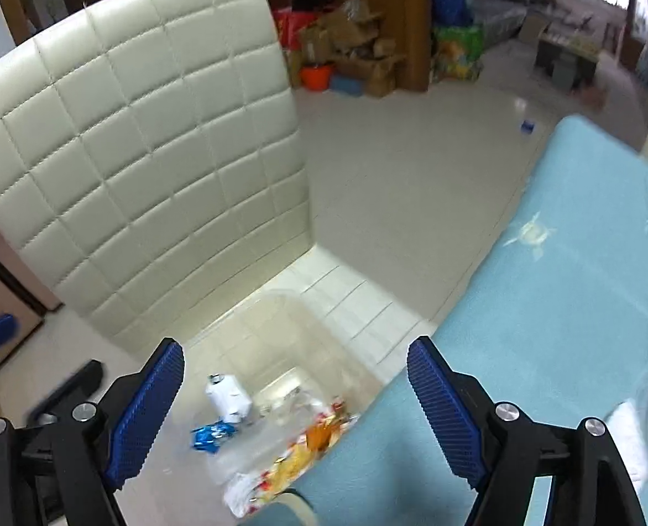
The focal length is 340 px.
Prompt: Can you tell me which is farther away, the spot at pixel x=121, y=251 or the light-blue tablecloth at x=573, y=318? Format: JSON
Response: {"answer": "spot at pixel x=121, y=251"}

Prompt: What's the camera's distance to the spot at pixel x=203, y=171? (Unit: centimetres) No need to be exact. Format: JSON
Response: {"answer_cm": 38}

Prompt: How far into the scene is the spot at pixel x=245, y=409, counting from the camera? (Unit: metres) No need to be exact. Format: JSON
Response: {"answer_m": 0.36}

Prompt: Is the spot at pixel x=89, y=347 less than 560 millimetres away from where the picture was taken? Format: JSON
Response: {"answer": false}

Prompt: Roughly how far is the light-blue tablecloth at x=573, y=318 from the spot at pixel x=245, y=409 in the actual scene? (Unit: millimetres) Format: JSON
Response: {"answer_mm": 335}

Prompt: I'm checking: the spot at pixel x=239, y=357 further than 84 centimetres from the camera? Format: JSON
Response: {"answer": false}

